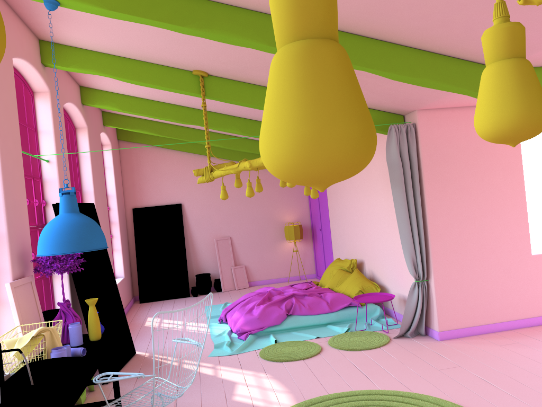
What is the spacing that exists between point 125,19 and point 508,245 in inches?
207

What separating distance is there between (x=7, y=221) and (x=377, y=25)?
3539 millimetres

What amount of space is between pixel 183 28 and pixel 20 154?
81.7 inches

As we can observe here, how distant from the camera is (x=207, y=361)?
603 cm

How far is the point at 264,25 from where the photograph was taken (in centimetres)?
391

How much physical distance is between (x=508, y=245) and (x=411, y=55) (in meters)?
3.28

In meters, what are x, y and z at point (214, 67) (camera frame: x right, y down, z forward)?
(-0.67, -1.67, 5.52)

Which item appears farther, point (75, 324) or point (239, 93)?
point (239, 93)

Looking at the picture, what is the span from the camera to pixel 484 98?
27.0 inches

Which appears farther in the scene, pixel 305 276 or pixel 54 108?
pixel 305 276

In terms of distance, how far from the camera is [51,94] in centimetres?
582

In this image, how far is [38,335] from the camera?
3.56 metres

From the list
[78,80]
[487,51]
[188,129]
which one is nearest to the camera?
[487,51]

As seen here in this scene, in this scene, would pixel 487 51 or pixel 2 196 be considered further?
pixel 2 196

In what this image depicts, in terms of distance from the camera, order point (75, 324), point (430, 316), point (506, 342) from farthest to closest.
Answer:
1. point (430, 316)
2. point (506, 342)
3. point (75, 324)

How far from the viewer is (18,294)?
13.3ft

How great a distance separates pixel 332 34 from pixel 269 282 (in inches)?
451

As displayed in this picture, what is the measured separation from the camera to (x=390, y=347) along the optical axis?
5.87 m

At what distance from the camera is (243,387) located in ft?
16.5

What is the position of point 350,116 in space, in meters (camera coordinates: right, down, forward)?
(0.06, -0.07, 0.37)

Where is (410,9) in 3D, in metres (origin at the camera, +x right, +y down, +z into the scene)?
(1.04, -1.48, 3.49)

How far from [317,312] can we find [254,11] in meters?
4.69

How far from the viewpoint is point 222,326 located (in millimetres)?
7790
